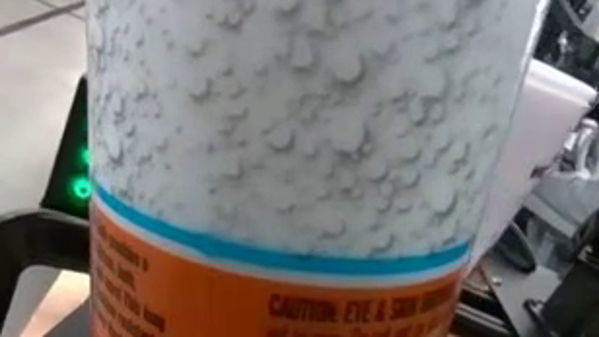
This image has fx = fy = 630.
Compared with point (x=185, y=318), is point (x=37, y=28) closer to the camera?
No
Compared with point (x=524, y=299), is point (x=177, y=334) closer to the camera?
Yes
Compared with point (x=0, y=0), is point (x=230, y=63) closer to the camera?
Yes
Compute the depth of point (x=405, y=12) in camera coordinates.
About 5.3 centimetres
dist point (x=524, y=299) to point (x=405, y=12)?
About 60.4 centimetres
